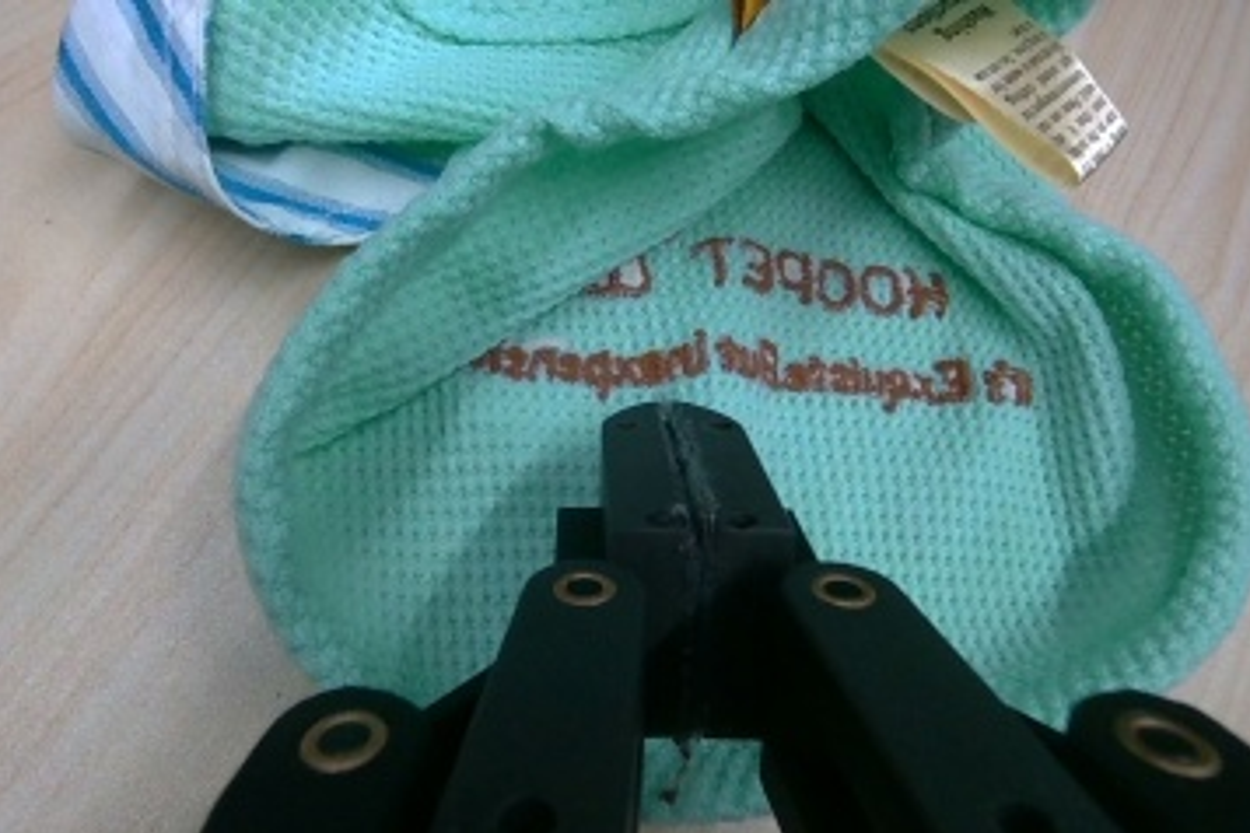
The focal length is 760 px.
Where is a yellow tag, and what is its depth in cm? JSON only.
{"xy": [971, 54], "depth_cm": 9.7}
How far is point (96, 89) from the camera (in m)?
0.107
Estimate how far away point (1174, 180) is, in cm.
14.7
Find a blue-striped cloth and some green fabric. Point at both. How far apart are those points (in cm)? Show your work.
Blue-striped cloth: pixel (316, 194), depth ≈ 10.1 cm
Green fabric: pixel (950, 351), depth ≈ 10.9 cm
Gap across the image ≈ 9.0 cm
Depth gap = 10.9 − 10.1 = 0.8 cm
Total distance = √(gap across the image² + depth gap²) = √(9.0² + 0.8²) = 9.0 cm
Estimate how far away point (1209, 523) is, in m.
0.100
